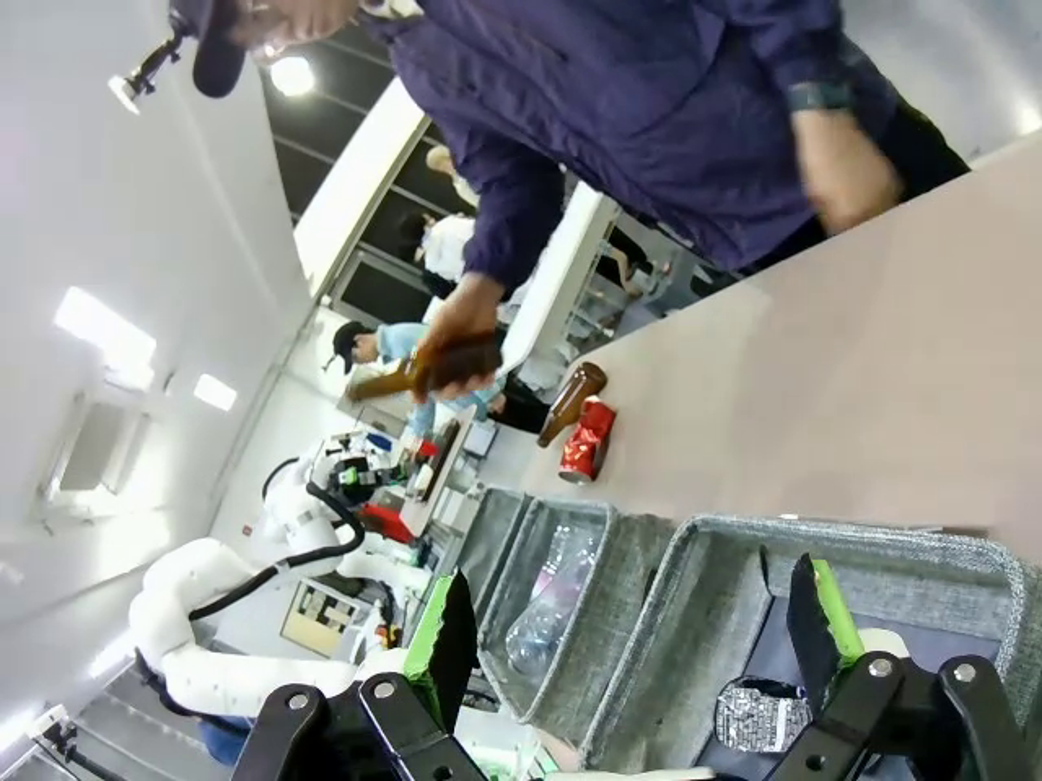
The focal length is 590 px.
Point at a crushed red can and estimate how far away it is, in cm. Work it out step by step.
Pixel: (583, 454)
Endpoints: (573, 481), (602, 402)
Size in pixels = sqrt((602 - 573)**2 + (481 - 402)**2) = 84 px
True size ~ 12.3 cm
Distance from the camera = focal length * true size / size in pixels = 590 * 12.3 / 84 = 86.4 cm
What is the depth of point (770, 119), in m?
0.498
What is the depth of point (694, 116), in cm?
52.5
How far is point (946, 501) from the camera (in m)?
0.279
